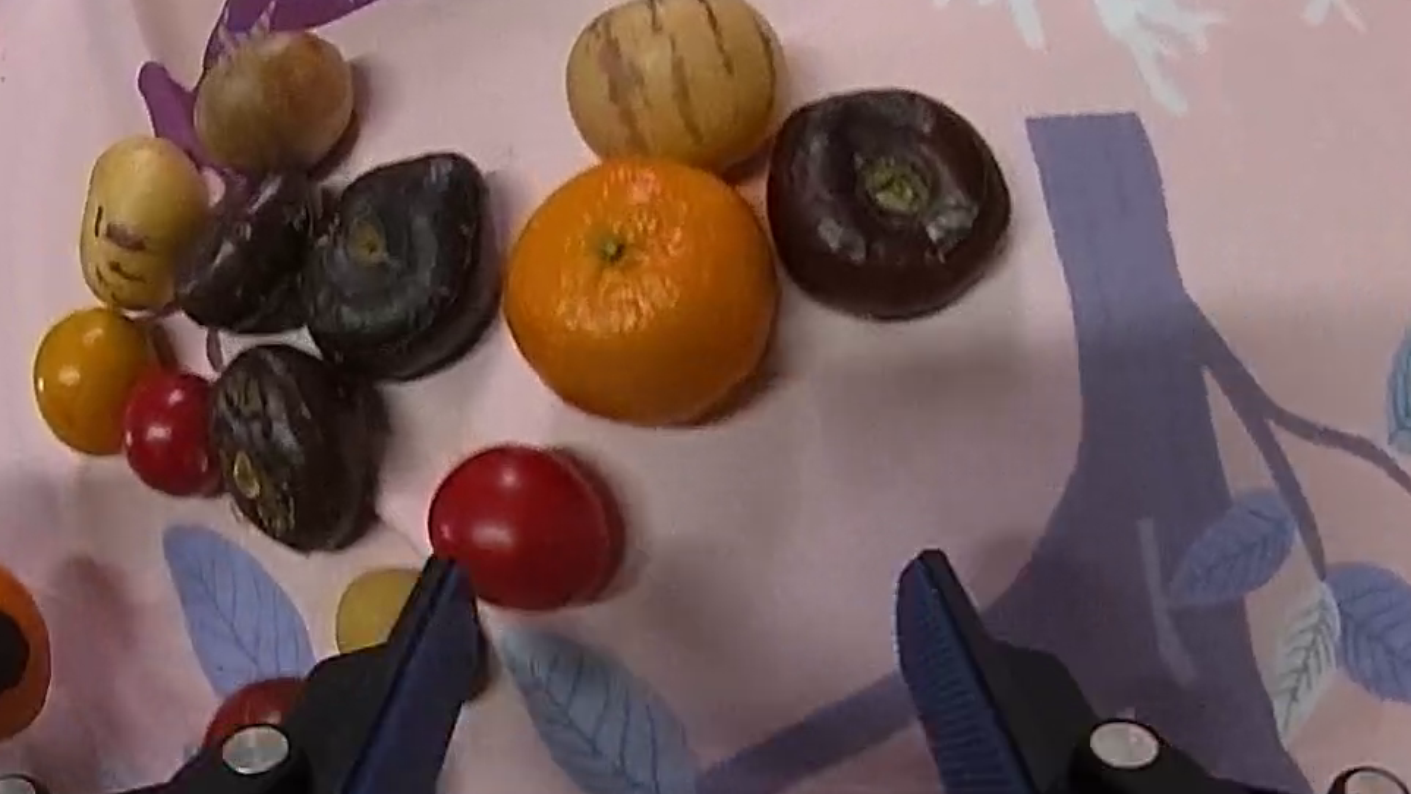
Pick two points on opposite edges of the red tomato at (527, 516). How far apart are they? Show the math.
Real span ≈ 2.9 cm
Endpoints: (527, 444), (527, 611)
Span in the image = 611 - 444 = 167 px
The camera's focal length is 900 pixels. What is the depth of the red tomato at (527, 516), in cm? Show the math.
Depth = focal length · real span / span in the image = 900 · 2.9 / 167 = 15.6 cm
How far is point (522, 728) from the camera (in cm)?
15.8
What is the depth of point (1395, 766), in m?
0.11
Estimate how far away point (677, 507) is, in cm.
16.4
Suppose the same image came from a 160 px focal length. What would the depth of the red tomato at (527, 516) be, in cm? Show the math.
Depth = focal length · real span / span in the image = 160 · 2.9 / 167 = 2.8 cm
